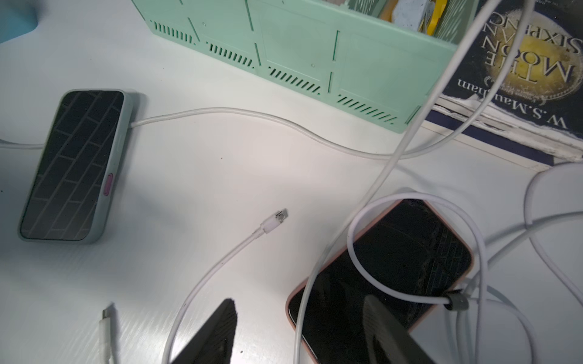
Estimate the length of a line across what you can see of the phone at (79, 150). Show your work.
Actual size ≈ 14.9 cm
Opposite edges: (58, 241), (94, 89)
Apparent size = √((94 - 58)² + (241 - 89)²) = 156 px
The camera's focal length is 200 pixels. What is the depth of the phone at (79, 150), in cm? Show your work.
Depth = focal length · actual size / apparent size = 200 · 14.9 / 156 = 19.1 cm
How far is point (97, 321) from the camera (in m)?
0.175
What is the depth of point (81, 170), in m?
0.201
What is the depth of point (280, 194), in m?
0.200
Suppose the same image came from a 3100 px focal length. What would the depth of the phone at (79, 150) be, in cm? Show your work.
Depth = focal length · actual size / apparent size = 3100 · 14.9 / 156 = 296.1 cm
